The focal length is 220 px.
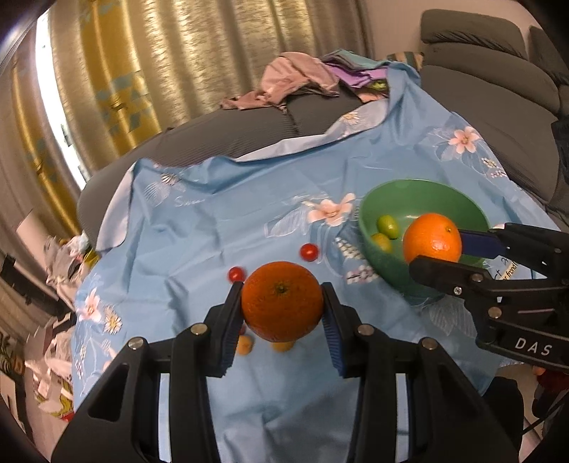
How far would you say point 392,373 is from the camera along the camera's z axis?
5.2 cm

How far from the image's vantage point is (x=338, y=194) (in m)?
0.44

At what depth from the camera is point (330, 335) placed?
0.09 metres

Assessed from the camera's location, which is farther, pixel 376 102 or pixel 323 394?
pixel 376 102

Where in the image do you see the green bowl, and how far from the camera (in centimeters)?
(388, 264), 22.7 centimeters

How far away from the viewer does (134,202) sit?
0.50 metres

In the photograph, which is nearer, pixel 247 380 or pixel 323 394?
pixel 323 394

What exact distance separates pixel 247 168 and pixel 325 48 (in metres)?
1.01

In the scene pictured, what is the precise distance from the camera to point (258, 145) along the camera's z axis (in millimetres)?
594

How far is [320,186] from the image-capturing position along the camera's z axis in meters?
0.47

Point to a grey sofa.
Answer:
[480,93]

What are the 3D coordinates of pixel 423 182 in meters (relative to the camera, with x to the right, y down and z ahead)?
(0.235, -0.085, 0.312)

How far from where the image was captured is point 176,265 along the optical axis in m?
0.36

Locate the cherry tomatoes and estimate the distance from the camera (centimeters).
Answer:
[308,252], 33.1 centimeters

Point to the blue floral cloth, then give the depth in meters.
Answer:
[199,232], 0.409 meters

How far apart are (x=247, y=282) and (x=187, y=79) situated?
104.4 cm

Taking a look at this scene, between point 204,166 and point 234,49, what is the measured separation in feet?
2.37

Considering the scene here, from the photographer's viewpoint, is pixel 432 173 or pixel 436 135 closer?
pixel 432 173

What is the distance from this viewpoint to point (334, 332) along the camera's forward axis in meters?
0.08

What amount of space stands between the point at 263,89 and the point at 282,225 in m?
0.48

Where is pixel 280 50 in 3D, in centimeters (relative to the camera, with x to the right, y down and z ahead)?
(-2.5, -92.4, 81.8)
